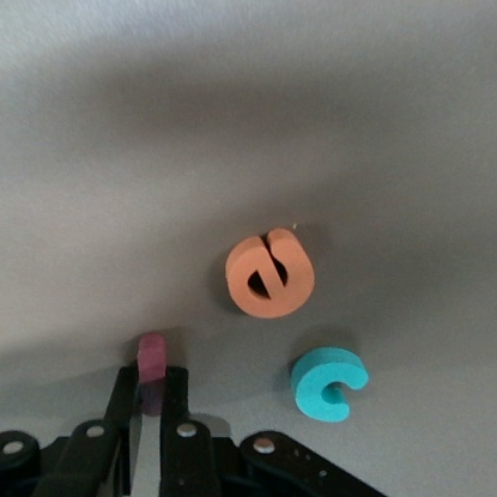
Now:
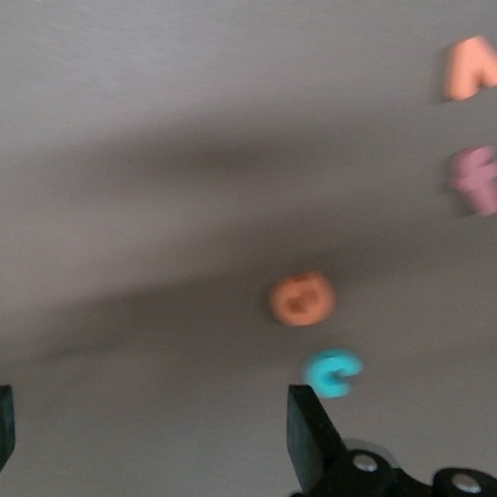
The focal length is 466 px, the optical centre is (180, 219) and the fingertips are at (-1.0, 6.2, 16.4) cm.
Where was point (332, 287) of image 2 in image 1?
[308, 252]
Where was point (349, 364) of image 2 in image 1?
[350, 372]
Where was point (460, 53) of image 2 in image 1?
out of view
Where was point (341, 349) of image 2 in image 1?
[337, 348]
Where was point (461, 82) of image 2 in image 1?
out of view
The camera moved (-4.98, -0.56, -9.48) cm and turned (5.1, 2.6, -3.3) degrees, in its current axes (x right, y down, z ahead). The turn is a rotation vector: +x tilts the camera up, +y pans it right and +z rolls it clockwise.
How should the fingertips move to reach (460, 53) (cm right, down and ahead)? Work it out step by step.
Same point in image 1: out of view, so can't triangulate
Depth by eye ≈ 19.9 cm
Right of the camera ≈ 12.1 cm
Down from the camera ≈ -7.2 cm
From the fingertips = (right, down, depth) − fingertips = (12.1, -7.2, 19.9) − (-1.0, 6.2, 16.4) = (13.1, -13.4, 3.5) cm
Would the fingertips close on that exact spot? no
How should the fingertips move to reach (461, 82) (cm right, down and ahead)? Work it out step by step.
Same point in image 1: out of view, so can't triangulate
Depth by eye ≈ 20.2 cm
Right of the camera = (x − centre x) × depth / focal length = (461 − 180) × 20.2 / 466 = 12.2 cm
Down from the camera = (y − centre y) × depth / focal length = (82 − 219) × 20.2 / 466 = -5.9 cm
From the fingertips = (right, down, depth) − fingertips = (12.2, -5.9, 20.2) − (-1.0, 6.2, 16.4) = (13.2, -12.1, 3.8) cm
Would the fingertips close on that exact spot? no
